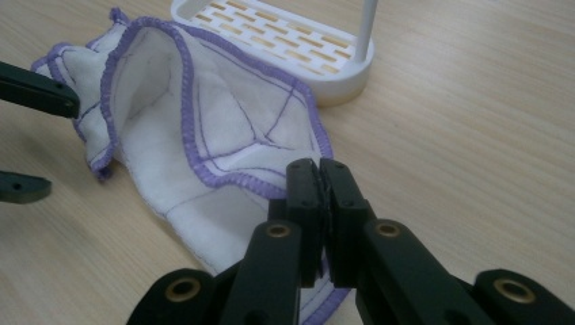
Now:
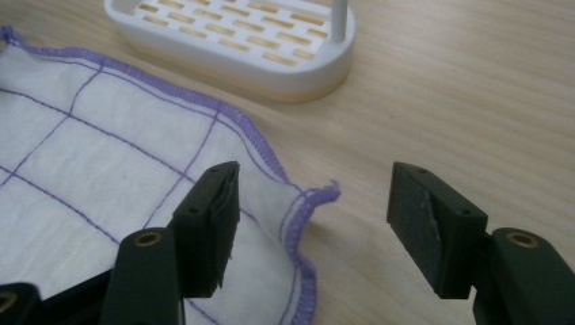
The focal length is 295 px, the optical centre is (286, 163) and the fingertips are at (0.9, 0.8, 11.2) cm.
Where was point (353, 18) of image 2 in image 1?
[373, 45]
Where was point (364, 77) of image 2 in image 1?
[375, 93]
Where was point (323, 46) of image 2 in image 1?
[346, 64]
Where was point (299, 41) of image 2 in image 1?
[326, 58]
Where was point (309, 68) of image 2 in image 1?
[335, 79]
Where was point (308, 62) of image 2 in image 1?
[333, 75]
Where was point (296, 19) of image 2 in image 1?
[325, 41]
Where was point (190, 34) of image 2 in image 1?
[238, 42]
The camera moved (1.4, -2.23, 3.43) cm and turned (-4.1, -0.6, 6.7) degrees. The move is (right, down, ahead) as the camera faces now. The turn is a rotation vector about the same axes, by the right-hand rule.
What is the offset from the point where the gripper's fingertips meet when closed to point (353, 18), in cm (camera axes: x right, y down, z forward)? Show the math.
Same point in image 1: (373, 45)
Lens distortion: small
With the camera's turn undone = (373, 45) rotated by (4.1, 0.6, -6.7) degrees = (363, 9)
Shift in x = 363 - 353 = 10 px
Pixels from centre = 363 - 286 = 77 px
Depth = (focal length * move right - pixels from centre * move ahead) / shift = (295 * 1.4 - 77 * 3.43) / 10 = (413 - 264.11) / 10 = 148.89 / 10 = 14.9 cm
Right of the camera = (x - centre x) * depth / focal length = (353 - 286) * 14.9 / 295 = 3.4 cm
Down from the camera = (y - centre y) * depth / focal length = (18 - 163) * 14.9 / 295 = -7.3 cm
From the fingertips = (right, down, depth) - fingertips = (3.4, -7.3, 14.9) - (0.9, 0.8, 11.2) = (2.5, -8.1, 3.7) cm
Between the fingers? no
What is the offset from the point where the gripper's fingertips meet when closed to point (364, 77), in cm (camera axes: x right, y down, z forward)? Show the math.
Same point in image 1: (375, 93)
Lens distortion: small
With the camera's turn undone = (375, 93) rotated by (4.1, 0.6, -6.7) degrees = (370, 60)
Shift in y = 60 - 77 = -17 px
Pixels from centre = 60 - 163 = -103 px
Depth = (focal length * move down - pixels from centre * move ahead) / shift = (295 * (-2.23) - (-103) * 3.43) / (-17) = (-657.85 - (-353.29)) / (-17) = -304.56 / (-17) = 17.9 cm
Right of the camera = (x - centre x) * depth / focal length = (364 - 286) * 17.9 / 295 = 4.7 cm
Down from the camera = (y - centre y) * depth / focal length = (77 - 163) * 17.9 / 295 = -5.2 cm
From the fingertips = (right, down, depth) - fingertips = (4.7, -5.2, 17.9) - (0.9, 0.8, 11.2) = (3.8, -6.0, 6.7) cm
Between the fingers? no
